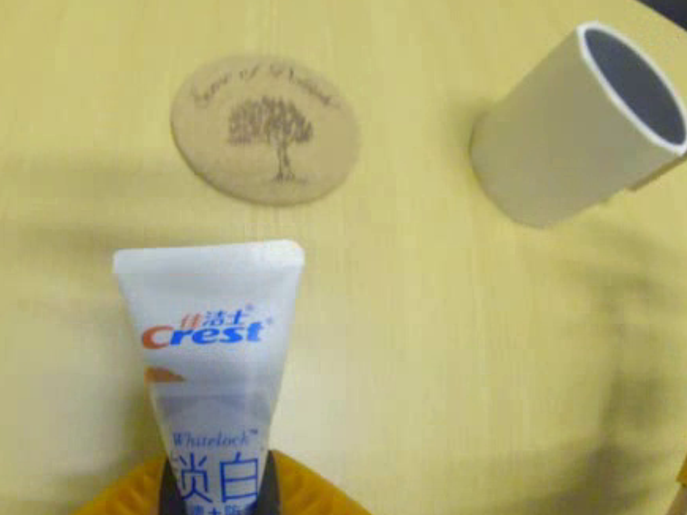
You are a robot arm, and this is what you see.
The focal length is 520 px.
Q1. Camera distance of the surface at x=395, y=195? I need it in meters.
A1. About 0.288 m.

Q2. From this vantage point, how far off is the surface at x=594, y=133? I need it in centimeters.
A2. About 23.2 cm.

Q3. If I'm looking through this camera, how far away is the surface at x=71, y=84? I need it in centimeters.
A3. About 22.1 cm.

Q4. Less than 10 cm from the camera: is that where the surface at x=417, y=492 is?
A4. Nope.

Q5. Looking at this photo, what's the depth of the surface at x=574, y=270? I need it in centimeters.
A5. About 32.5 cm.

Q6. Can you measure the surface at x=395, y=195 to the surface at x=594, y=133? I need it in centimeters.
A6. About 12.2 cm.

